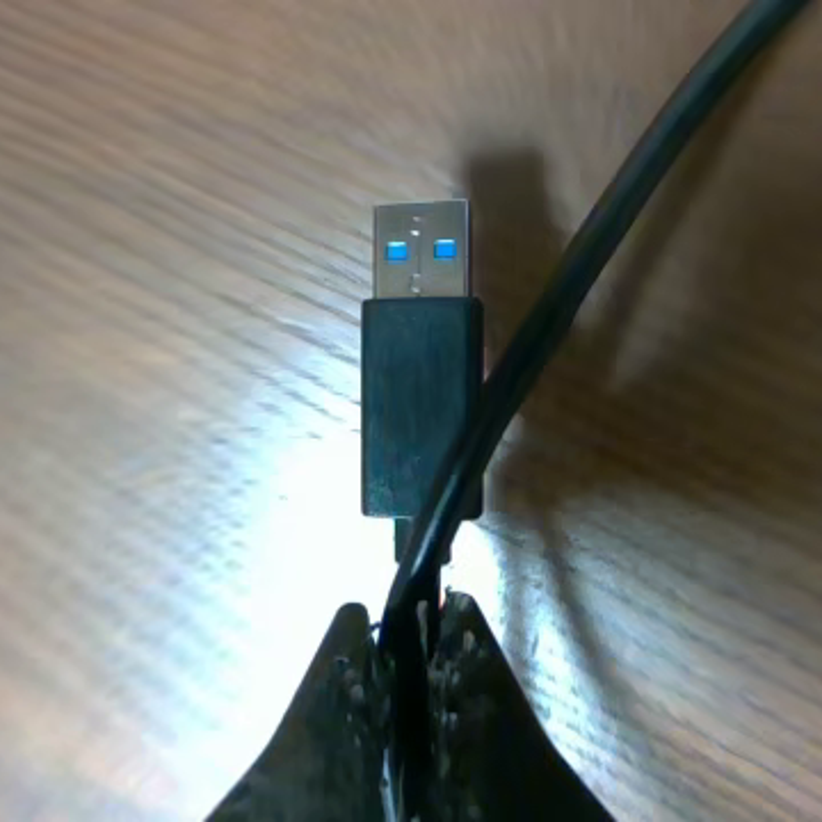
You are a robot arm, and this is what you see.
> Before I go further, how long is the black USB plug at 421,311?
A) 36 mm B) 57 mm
A)
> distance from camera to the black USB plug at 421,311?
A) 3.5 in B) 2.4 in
A)
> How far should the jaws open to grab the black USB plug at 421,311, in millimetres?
14 mm
